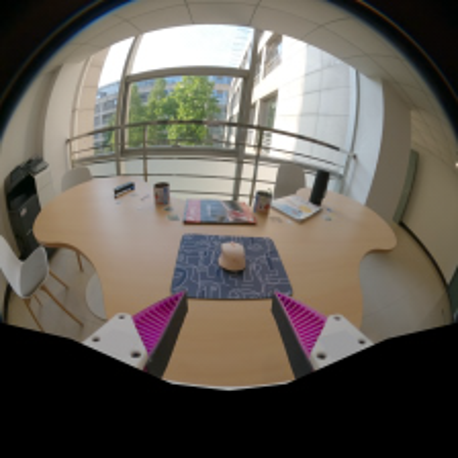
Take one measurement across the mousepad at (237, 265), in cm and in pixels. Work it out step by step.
Real size: about 30.0 cm
Edges: (176, 265), (283, 265)
Size in the image = 283 - 176 = 107 px
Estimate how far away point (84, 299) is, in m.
0.964
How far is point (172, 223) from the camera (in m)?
0.634
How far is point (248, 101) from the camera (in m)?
1.627
